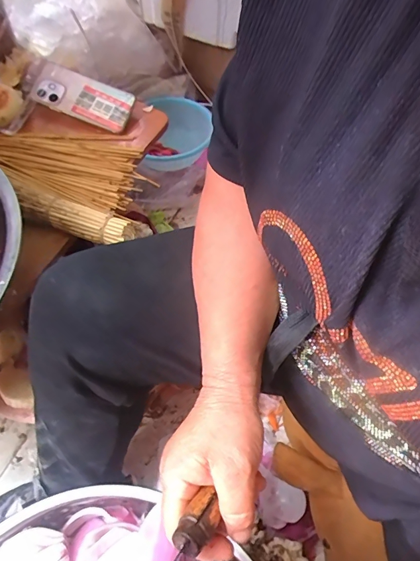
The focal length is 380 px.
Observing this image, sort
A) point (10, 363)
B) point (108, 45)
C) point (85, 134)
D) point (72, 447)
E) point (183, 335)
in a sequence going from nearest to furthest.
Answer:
1. point (183, 335)
2. point (72, 447)
3. point (10, 363)
4. point (85, 134)
5. point (108, 45)

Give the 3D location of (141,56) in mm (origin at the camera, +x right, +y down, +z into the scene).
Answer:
(-179, -584, 985)

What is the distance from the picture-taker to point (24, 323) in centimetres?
57.9

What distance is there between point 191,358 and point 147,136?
1.602ft

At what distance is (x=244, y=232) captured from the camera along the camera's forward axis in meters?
0.32

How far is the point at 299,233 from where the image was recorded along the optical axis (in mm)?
223

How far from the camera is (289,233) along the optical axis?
0.23 meters

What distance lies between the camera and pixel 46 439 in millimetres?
450

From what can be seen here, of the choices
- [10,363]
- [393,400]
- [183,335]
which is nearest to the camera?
[393,400]

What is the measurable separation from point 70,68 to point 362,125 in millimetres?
702

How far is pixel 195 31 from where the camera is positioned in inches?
35.47

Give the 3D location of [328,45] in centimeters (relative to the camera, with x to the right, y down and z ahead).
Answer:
(6.0, -11.9, 19.1)

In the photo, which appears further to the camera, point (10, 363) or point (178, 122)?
point (178, 122)

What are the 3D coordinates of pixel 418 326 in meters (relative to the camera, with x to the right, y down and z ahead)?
(0.101, 0.022, 0.183)

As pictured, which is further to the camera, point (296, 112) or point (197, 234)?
point (197, 234)

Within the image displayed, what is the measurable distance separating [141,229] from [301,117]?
1.610ft

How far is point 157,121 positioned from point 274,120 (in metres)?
0.53

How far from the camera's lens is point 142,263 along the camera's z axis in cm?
37.4

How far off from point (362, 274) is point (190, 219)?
80.0cm

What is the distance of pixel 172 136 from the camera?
39.67 inches

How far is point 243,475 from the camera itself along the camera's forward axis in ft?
0.84

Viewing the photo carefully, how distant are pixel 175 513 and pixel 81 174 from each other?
512 mm

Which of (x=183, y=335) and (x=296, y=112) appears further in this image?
(x=183, y=335)
